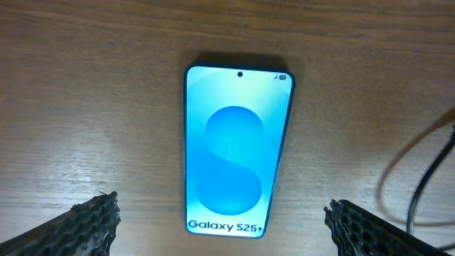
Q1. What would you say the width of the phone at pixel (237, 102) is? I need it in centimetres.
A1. 7.6cm

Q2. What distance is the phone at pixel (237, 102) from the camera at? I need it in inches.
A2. 6.5in

